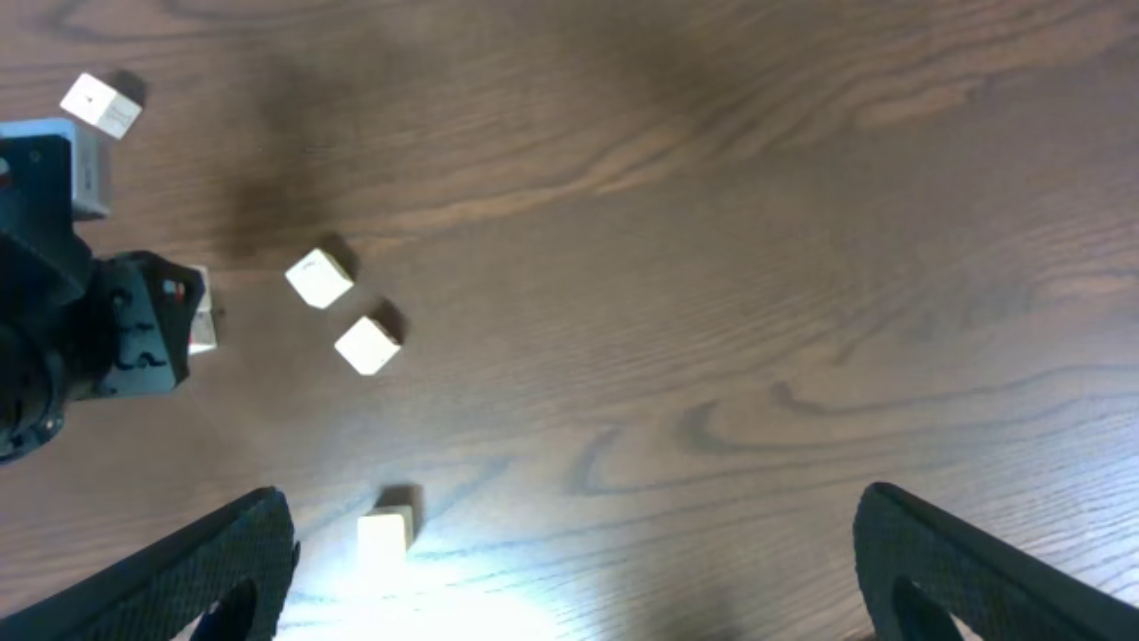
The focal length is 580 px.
What's the camera depth reading for the cube at (317, 276)?
(A) 20.0 cm
(B) 41.6 cm
(C) 86.7 cm
(D) 9.6 cm
(B)

How wide is the cube at (317, 276) from the gripper's point of view?
(A) 3.6 cm
(B) 5.7 cm
(C) 9.0 cm
(A)

